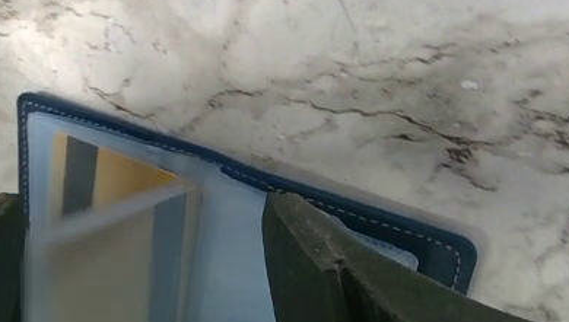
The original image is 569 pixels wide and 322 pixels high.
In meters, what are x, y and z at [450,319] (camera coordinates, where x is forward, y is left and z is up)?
(0.080, -0.019, -0.019)

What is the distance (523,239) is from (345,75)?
6.0cm

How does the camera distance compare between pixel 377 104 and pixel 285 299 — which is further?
pixel 377 104

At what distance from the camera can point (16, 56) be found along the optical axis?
220 millimetres

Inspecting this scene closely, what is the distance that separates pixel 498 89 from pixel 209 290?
0.369 feet

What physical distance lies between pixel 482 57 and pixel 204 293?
0.118 m

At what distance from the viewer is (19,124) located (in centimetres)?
23.1

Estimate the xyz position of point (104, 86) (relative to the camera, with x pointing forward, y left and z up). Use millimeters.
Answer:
(207, 61, 25)

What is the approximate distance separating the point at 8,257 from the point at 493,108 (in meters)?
0.117

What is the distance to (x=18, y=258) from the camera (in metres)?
0.132

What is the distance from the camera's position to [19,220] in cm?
13.3

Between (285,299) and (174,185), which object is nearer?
(285,299)

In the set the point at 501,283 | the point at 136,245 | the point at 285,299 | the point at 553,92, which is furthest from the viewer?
the point at 136,245

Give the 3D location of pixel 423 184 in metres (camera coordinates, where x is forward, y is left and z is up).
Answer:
(0.174, -0.035, -0.006)

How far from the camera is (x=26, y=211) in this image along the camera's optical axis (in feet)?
0.794

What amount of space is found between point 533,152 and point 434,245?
3.6cm

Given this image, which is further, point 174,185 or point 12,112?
point 12,112

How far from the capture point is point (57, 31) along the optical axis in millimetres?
208

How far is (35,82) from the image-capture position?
8.68 inches

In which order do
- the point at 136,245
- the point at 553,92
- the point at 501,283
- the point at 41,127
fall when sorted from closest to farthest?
the point at 553,92
the point at 501,283
the point at 136,245
the point at 41,127

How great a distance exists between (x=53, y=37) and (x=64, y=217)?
0.229ft

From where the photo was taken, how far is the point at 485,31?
0.155 metres

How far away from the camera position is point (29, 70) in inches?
8.66
